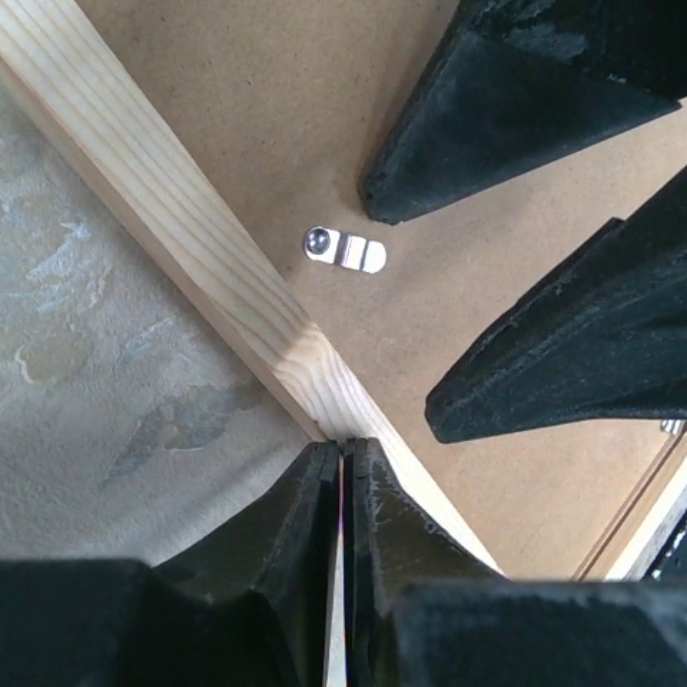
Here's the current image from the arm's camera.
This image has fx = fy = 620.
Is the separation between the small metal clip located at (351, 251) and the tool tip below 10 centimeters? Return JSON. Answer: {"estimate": true}
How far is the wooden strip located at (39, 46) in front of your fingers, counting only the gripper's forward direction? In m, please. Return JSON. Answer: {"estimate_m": 0.015}
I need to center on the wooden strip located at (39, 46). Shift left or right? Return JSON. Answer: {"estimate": "left"}
